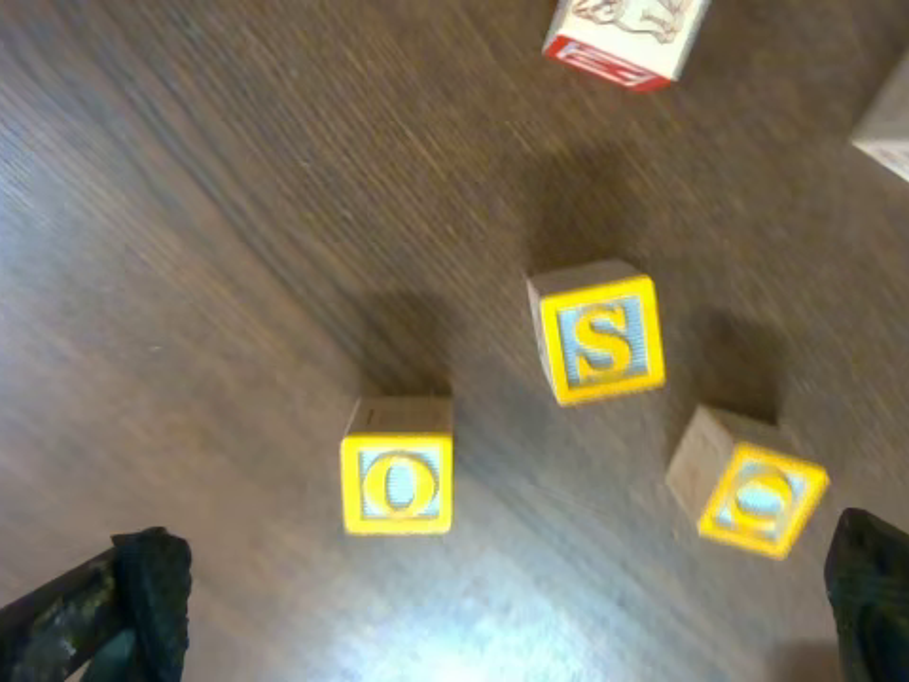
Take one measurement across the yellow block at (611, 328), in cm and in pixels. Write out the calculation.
Actual span ≈ 3.2 cm
Opposite edges: (540, 342), (658, 319)
Span in pixels = √((658 − 540)² + (342 − 319)²) = 120 px
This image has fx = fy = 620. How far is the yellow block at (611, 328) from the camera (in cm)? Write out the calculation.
Distance = focal length × actual span / span in pixels = 620 × 3.2 / 120 = 16.5 cm
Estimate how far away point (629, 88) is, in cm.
17.3
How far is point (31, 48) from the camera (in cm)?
16.6
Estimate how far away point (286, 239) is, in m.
0.183
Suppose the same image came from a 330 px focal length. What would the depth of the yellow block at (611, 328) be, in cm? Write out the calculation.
Distance = focal length × actual span / span in pixels = 330 × 3.2 / 120 = 8.8 cm
